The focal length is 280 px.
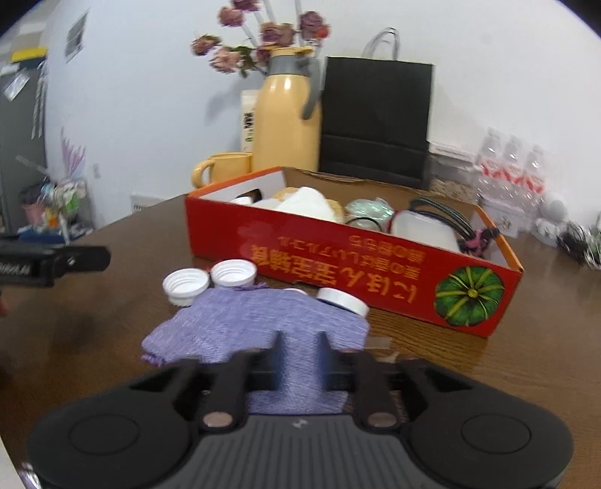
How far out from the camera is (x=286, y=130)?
1.563ft

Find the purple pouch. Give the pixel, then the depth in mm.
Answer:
[258,319], 186 mm

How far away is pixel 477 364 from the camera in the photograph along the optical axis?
181 mm

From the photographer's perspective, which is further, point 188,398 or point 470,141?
point 470,141

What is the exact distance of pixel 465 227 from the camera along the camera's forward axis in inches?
9.56

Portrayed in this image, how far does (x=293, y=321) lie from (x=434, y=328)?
126 mm

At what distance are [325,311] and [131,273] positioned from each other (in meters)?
0.219

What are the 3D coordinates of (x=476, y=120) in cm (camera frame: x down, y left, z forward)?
(-36.7, -42.5, 50.5)

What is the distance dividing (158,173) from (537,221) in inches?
51.99

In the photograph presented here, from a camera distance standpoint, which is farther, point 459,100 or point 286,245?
point 459,100

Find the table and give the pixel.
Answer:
[508,357]

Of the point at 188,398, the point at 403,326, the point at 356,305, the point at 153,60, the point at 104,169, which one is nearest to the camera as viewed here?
the point at 188,398

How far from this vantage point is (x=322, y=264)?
0.782 ft

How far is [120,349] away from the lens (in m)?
0.174

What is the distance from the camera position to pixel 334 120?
1.861 feet

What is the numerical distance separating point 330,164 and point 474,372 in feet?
1.800

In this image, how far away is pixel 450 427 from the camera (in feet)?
0.157

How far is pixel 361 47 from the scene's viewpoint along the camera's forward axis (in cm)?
53.0

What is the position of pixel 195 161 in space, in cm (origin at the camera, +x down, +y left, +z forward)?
(-39.7, 38.1, 90.8)
